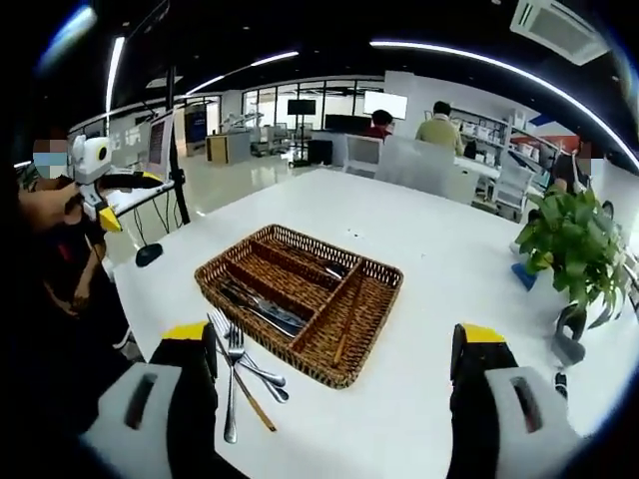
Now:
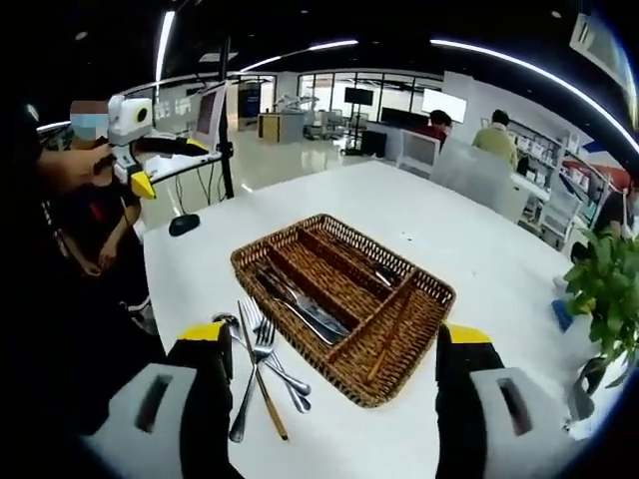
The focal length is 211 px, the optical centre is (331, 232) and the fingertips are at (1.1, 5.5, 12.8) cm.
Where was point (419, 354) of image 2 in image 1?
[376, 332]
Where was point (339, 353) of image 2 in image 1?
[303, 343]
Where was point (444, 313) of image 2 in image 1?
[394, 293]
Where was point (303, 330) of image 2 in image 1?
[267, 329]
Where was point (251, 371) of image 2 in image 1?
[229, 373]
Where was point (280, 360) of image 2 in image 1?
[252, 359]
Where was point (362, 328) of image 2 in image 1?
[319, 317]
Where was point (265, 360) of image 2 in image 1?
[240, 361]
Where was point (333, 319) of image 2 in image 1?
[293, 315]
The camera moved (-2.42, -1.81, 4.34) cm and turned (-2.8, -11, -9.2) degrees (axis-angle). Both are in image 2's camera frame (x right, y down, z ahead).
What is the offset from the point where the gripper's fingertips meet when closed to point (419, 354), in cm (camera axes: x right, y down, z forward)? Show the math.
In image 1: (376, 332)
Lens distortion: too large to triangulate
Depth by eye: about 23.5 cm
Right of the camera: about 12.0 cm
Down from the camera: about 16.8 cm
From the fingertips = (right, down, depth) - fingertips = (12.0, 16.8, 23.5) - (1.1, 5.5, 12.8) = (10.9, 11.3, 10.7) cm
Between the fingers? no
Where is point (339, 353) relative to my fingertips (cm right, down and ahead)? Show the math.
In image 1: (303, 343)
Lens distortion: too large to triangulate
Depth by eye: about 25.8 cm
Right of the camera: about 1.1 cm
Down from the camera: about 16.9 cm
From the fingertips = (right, down, depth) - fingertips = (1.1, 16.9, 25.8) - (1.1, 5.5, 12.8) = (0.0, 11.4, 13.0) cm
Between the fingers? no
